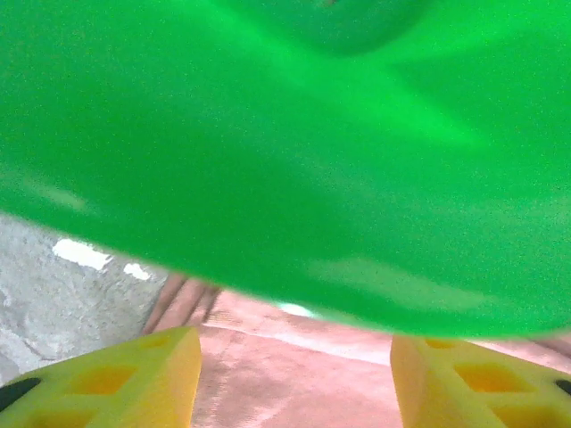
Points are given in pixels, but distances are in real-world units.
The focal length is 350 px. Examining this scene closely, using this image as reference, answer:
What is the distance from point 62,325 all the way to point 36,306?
0.011 meters

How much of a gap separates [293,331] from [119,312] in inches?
2.74

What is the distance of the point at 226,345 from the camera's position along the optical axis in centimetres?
14.5

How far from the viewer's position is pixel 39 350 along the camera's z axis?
13.0 centimetres

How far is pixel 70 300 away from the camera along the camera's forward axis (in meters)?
0.126

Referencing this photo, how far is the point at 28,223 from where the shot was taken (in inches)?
4.55

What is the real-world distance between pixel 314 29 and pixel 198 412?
16.1 centimetres

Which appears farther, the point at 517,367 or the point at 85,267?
the point at 85,267

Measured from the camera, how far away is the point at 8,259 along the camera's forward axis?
11.7 cm

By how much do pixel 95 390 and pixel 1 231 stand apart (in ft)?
0.258

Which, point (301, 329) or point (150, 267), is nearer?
point (150, 267)

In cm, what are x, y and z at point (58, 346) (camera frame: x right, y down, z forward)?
(-8.8, 5.0, 13.1)

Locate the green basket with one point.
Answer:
(285, 133)

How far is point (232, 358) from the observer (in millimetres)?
148

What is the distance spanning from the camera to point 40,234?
0.383 feet

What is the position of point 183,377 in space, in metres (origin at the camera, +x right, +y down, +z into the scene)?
(-0.025, 0.039, 0.082)

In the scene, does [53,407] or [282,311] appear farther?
[282,311]

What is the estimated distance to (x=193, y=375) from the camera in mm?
89
